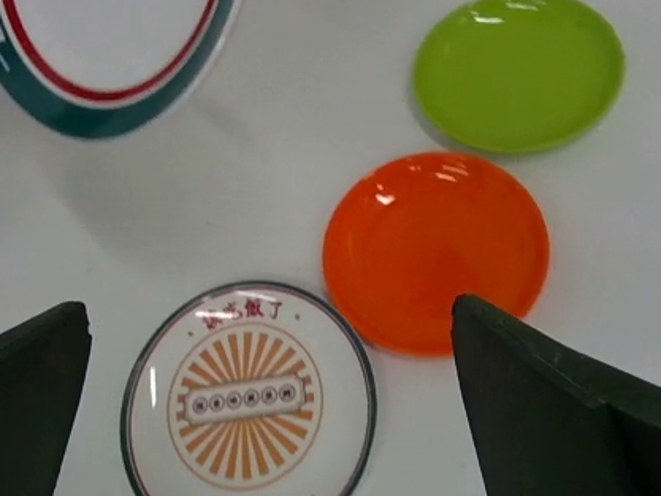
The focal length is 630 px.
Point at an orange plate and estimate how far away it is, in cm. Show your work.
Pixel: (435, 227)
Opposite edges: (334, 302), (532, 199)
Span in pixels = sqrt((532 - 334)^2 + (302 - 199)^2) = 223 px
Real span: about 15.1 cm
Depth = focal length * real span / span in pixels = 630 * 15.1 / 223 = 42.7 cm
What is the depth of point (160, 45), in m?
0.281
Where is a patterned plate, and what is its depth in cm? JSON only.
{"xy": [251, 396], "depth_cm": 42.8}
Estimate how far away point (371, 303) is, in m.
0.426
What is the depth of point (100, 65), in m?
0.302
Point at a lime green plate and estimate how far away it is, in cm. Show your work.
Pixel: (519, 68)
Opposite edges: (414, 71), (623, 71)
Span in pixels = 623 - 414 = 209 px
Real span: about 15.0 cm
Depth = focal length * real span / span in pixels = 630 * 15.0 / 209 = 45.2 cm
